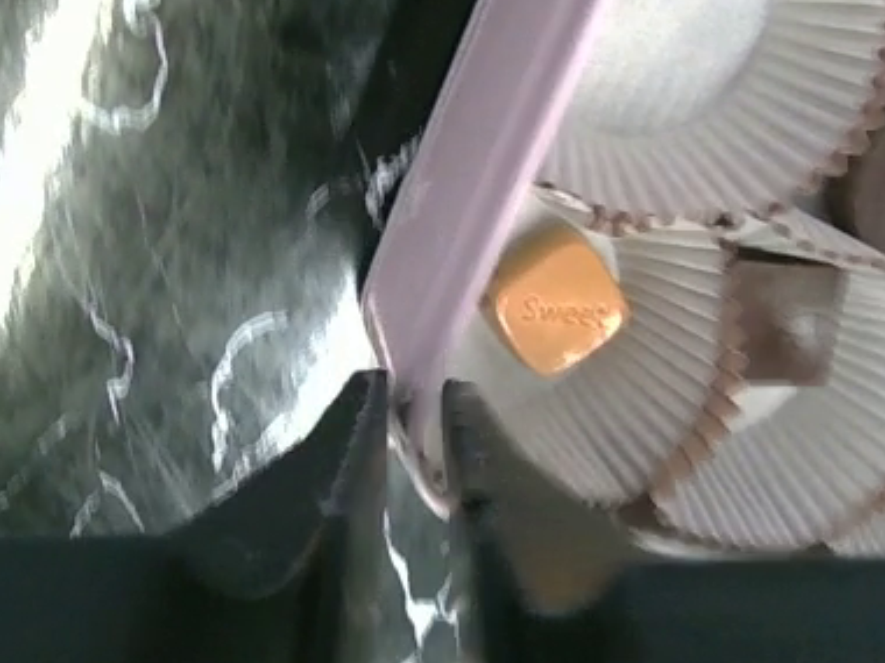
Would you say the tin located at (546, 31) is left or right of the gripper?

Right.

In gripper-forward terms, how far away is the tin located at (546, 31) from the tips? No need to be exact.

3 centimetres.

